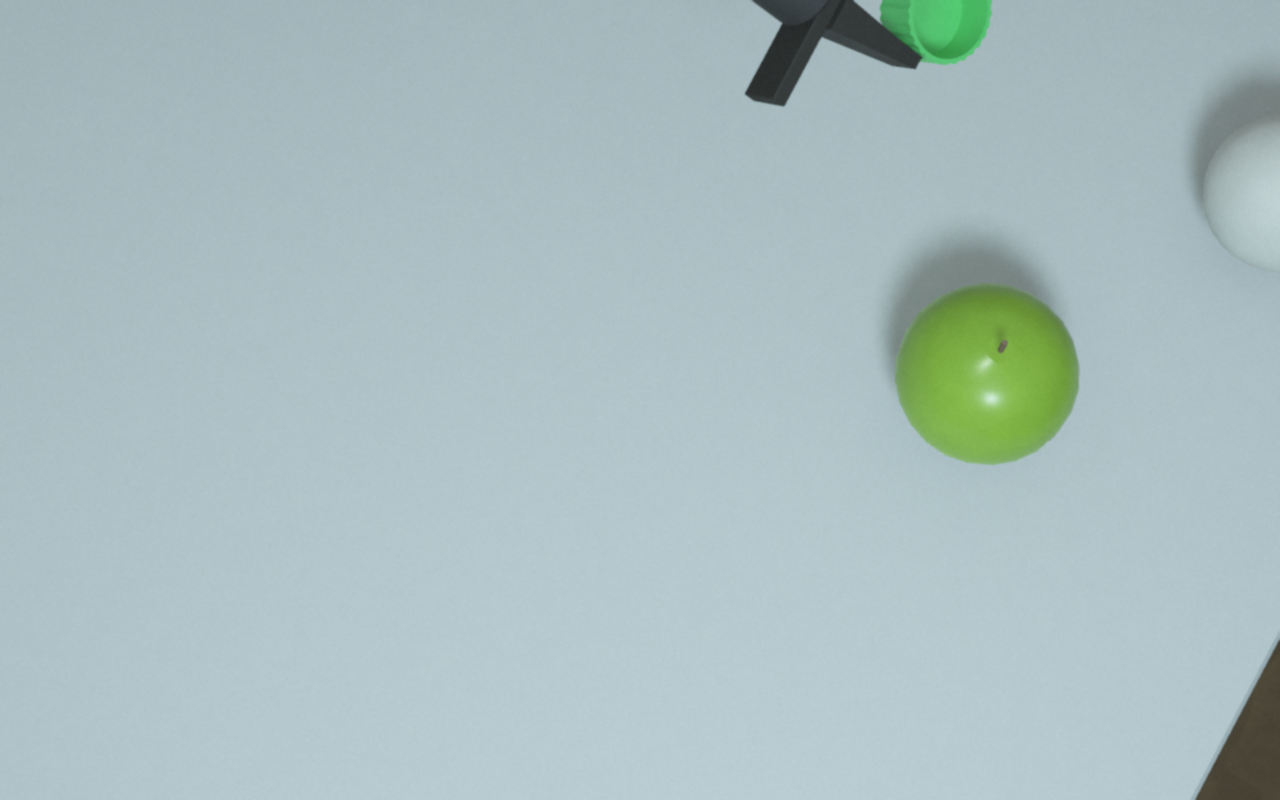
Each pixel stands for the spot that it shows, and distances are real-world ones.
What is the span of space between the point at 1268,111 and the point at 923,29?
0.215m

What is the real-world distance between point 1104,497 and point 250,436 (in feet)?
1.186

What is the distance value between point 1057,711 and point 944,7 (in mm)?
287

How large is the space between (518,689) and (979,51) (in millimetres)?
348

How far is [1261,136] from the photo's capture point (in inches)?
32.08

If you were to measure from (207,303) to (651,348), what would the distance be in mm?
193

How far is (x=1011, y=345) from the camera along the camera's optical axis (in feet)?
2.564

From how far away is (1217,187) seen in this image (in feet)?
2.705

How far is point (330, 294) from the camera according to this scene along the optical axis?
0.861m

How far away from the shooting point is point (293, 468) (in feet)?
2.760

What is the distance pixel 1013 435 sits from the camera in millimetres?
787

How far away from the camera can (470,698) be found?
2.674ft

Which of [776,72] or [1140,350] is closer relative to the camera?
[776,72]

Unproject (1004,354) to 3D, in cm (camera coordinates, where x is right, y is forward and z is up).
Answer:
(14.3, 78.1, 1.8)

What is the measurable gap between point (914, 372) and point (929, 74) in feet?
0.534

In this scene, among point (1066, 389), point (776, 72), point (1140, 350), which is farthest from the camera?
point (1140, 350)

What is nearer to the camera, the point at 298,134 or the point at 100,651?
the point at 100,651

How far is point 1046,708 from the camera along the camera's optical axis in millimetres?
812

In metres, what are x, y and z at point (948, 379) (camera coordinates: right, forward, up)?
(0.122, 0.784, 0.008)

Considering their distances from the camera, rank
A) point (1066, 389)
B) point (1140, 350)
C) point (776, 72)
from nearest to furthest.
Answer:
point (776, 72)
point (1066, 389)
point (1140, 350)

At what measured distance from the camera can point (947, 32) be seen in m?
0.756

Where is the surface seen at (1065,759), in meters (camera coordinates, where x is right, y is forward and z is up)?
(0.173, 0.807, -0.146)

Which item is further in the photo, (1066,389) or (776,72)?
(1066,389)
